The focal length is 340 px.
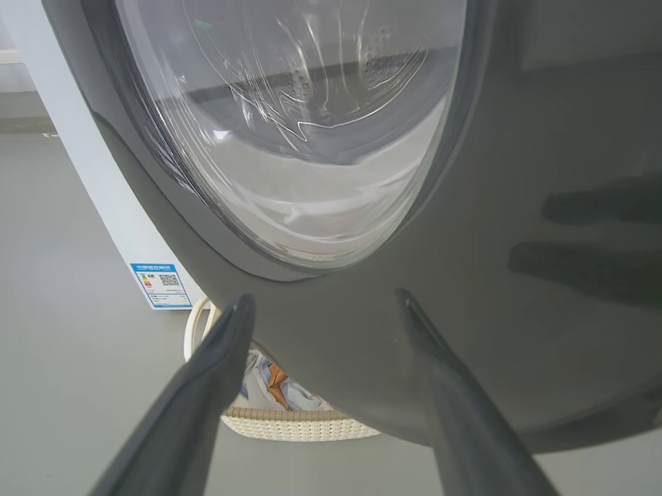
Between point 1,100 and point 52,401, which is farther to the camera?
point 1,100

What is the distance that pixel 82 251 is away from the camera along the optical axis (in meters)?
0.699

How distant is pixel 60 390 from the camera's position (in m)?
0.488

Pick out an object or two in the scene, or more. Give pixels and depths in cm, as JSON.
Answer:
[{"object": "blue label", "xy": [161, 284], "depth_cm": 53.2}]

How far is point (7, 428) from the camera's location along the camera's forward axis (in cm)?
44.5

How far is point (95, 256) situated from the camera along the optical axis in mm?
688

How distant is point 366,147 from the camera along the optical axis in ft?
1.360

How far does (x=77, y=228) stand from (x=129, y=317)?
0.319m

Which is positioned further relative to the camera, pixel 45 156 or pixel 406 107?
pixel 45 156

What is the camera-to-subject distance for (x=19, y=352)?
0.527 meters

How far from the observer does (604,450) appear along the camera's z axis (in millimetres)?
446

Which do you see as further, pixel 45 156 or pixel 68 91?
pixel 45 156

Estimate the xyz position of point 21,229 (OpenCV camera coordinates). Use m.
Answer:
(-0.691, -0.042, 0.741)

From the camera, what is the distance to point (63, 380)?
19.64 inches

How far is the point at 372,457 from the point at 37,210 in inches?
35.67

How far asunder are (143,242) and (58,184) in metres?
0.629

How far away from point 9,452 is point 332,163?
559 mm

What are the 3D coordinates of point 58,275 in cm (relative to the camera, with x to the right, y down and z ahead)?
(-52.6, 5.5, 64.8)
